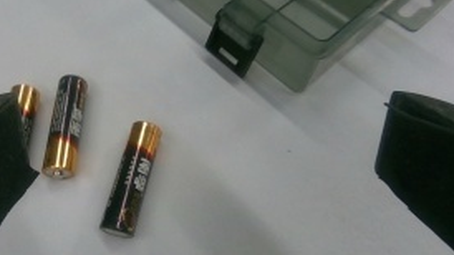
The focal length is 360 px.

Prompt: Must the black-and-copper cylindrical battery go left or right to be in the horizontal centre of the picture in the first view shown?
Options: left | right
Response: right

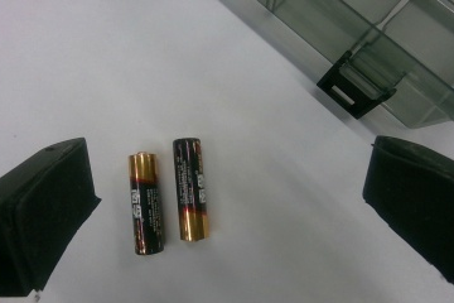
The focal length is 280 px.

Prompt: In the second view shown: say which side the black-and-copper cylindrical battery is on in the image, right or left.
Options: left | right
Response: left

